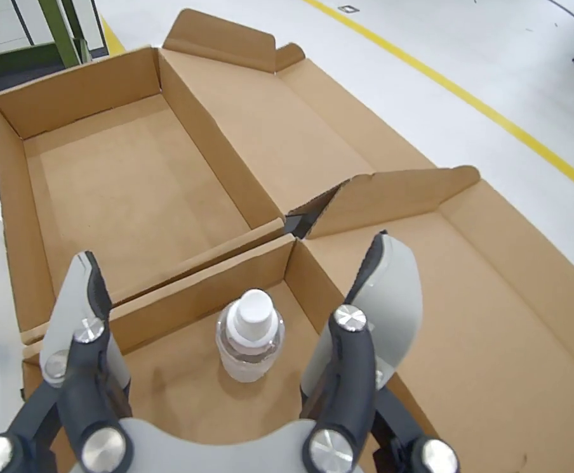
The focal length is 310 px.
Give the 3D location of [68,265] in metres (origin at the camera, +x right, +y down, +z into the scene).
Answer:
(-0.218, 0.029, 0.267)

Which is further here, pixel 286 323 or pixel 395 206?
pixel 395 206

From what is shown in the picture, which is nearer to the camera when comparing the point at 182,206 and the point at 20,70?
the point at 182,206

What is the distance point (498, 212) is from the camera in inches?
14.08

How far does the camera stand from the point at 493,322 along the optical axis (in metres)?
0.277

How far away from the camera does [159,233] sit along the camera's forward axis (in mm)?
300

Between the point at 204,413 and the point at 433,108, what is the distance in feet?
5.554

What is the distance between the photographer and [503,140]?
148.8cm

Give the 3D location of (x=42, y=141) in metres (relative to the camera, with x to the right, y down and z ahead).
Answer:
(-0.322, -0.128, 0.348)

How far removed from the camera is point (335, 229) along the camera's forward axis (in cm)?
25.6

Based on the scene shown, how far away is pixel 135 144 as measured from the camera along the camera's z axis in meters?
0.361

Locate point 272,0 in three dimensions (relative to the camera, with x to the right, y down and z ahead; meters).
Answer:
(-0.101, -1.623, 2.070)

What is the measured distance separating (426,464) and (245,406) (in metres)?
0.187

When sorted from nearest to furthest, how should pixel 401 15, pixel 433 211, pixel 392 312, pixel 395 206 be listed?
pixel 392 312 < pixel 395 206 < pixel 433 211 < pixel 401 15

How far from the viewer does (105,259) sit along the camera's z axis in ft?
0.909

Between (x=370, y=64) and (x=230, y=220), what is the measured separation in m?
1.736

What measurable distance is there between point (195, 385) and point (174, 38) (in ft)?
1.356

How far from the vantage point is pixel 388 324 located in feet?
0.309

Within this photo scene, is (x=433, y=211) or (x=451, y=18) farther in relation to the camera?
(x=451, y=18)

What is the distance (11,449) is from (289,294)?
0.236 m

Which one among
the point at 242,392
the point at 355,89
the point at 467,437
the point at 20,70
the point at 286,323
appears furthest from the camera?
the point at 355,89

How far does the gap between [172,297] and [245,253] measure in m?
0.062

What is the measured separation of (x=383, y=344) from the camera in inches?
3.68
